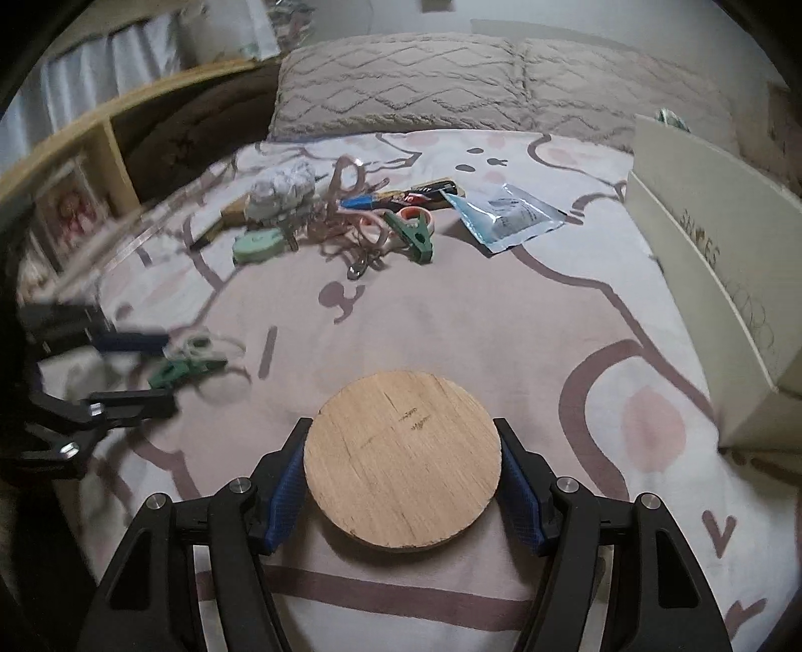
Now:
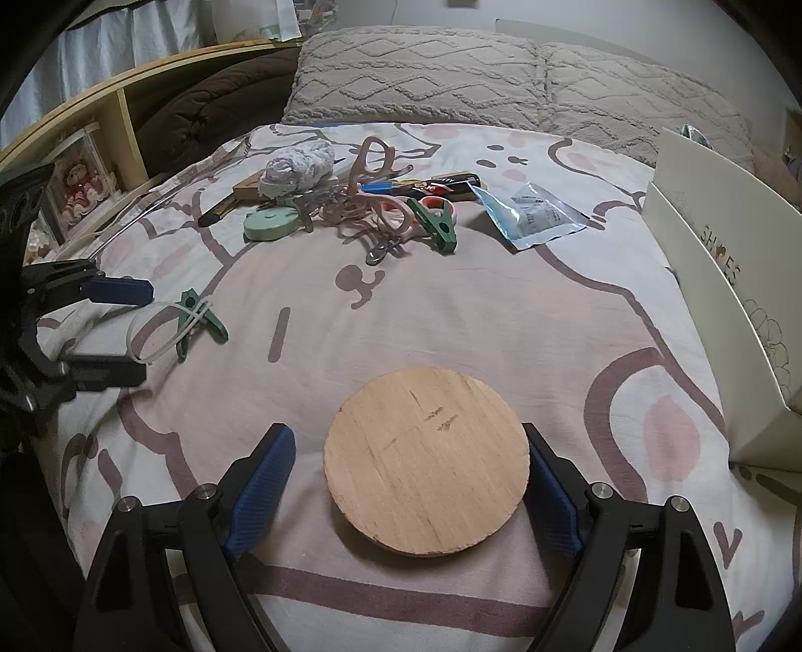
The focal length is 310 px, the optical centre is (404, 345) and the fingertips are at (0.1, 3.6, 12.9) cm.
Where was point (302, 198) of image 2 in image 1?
[285, 219]
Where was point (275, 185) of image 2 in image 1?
[260, 208]
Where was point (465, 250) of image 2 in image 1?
[442, 257]
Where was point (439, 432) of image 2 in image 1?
[413, 431]
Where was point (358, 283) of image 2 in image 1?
[340, 298]
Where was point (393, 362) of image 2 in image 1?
[372, 371]
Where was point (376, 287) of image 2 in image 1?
[357, 301]
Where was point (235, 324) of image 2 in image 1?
[228, 346]
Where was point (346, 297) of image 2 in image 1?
[328, 313]
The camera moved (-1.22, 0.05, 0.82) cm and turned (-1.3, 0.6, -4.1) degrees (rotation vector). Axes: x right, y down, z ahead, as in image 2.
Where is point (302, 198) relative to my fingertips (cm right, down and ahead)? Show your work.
Same point in image 1: (285, 219)
Lens distortion: too large to triangulate
Depth by eye: about 23.6 cm
Right of the camera: about -8.8 cm
Down from the camera: about -12.7 cm
From the fingertips = (right, down, depth) - fingertips = (-8.8, -12.7, 23.6) - (0.1, 3.6, 12.9) = (-8.9, -16.3, 10.7) cm
If I closed now, would that point be between the fingertips? no
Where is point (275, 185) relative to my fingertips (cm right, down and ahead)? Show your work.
Same point in image 1: (260, 208)
Lens distortion: too large to triangulate
Depth by eye: about 22.8 cm
Right of the camera: about -11.2 cm
Down from the camera: about -14.0 cm
From the fingertips = (right, down, depth) - fingertips = (-11.2, -14.0, 22.8) - (0.1, 3.6, 12.9) = (-11.3, -17.6, 9.9) cm
If I closed now, would that point be between the fingertips? no
